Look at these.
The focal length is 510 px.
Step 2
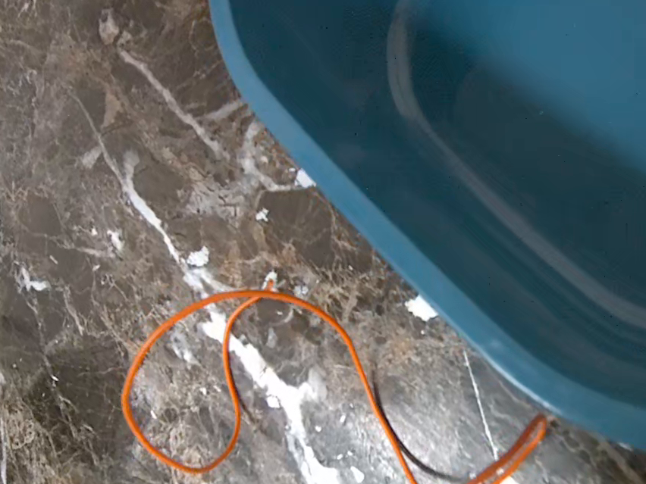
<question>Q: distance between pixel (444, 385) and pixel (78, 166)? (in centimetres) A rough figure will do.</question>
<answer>approx. 21 centimeters</answer>
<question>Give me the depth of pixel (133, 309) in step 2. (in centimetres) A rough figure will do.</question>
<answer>approx. 24 centimeters</answer>
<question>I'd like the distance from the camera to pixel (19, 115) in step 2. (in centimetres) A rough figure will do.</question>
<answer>approx. 31 centimeters</answer>
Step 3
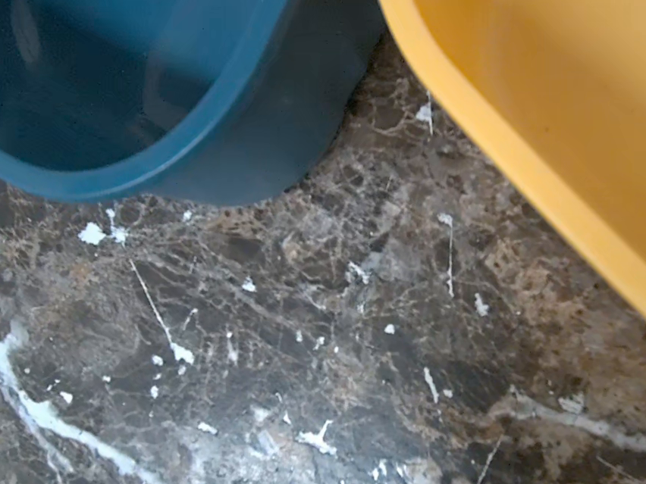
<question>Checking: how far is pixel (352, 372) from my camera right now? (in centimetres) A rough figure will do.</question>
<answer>approx. 16 centimeters</answer>
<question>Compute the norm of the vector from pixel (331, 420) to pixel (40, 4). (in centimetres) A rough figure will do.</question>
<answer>approx. 18 centimeters</answer>
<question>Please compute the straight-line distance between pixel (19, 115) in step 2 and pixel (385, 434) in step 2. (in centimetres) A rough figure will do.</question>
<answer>approx. 26 centimeters</answer>
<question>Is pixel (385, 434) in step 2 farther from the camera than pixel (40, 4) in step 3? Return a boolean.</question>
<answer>false</answer>
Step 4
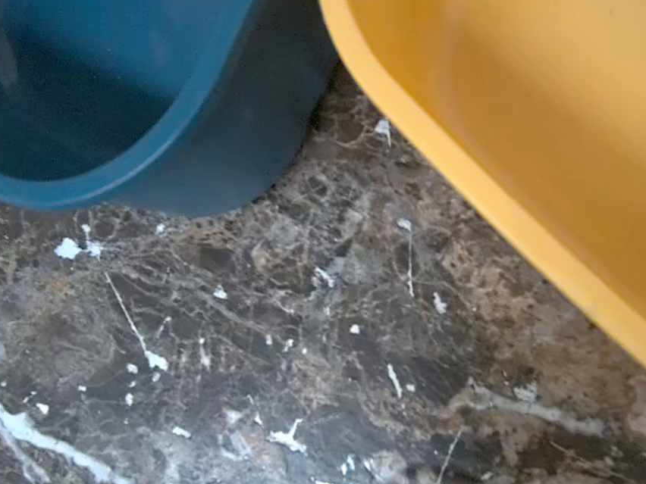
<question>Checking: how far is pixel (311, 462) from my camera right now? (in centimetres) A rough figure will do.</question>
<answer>approx. 17 centimeters</answer>
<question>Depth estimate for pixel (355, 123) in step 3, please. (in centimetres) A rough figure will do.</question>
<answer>approx. 17 centimeters</answer>
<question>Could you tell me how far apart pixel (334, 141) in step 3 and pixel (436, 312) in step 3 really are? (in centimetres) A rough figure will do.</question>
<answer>approx. 6 centimeters</answer>
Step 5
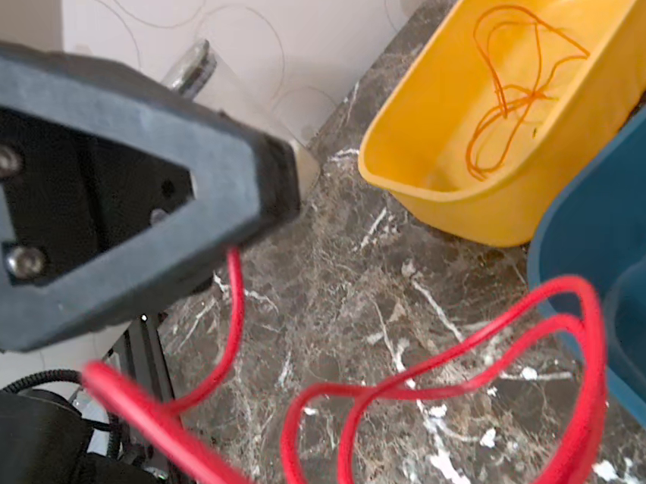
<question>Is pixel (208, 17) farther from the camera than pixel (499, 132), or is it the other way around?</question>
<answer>pixel (208, 17)</answer>
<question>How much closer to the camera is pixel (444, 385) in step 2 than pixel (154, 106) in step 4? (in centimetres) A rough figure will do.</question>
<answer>6 centimeters</answer>
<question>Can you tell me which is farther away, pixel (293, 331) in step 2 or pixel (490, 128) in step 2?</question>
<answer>pixel (293, 331) in step 2</answer>
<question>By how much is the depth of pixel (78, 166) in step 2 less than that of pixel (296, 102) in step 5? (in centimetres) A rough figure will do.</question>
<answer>41 centimeters</answer>
